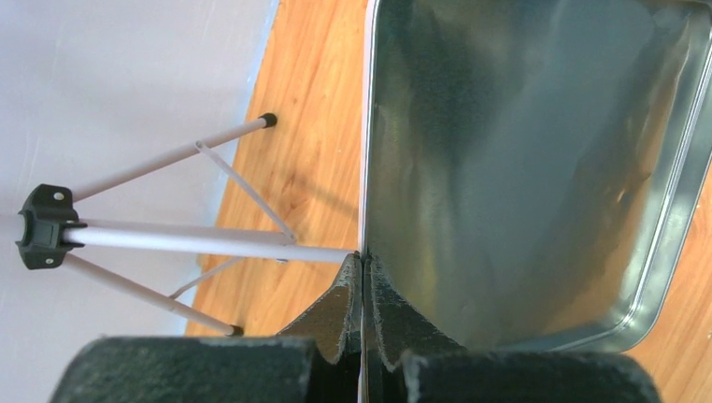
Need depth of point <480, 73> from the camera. Its depth is about 153 millimeters.
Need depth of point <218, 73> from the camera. Its depth is about 581 millimeters.
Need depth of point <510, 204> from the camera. Its depth is about 177 millimeters.
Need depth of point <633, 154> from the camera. Its depth is about 197 millimeters.
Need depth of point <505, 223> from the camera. Its depth is about 180 millimeters.
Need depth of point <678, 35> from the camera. Its depth is about 179 millimeters.
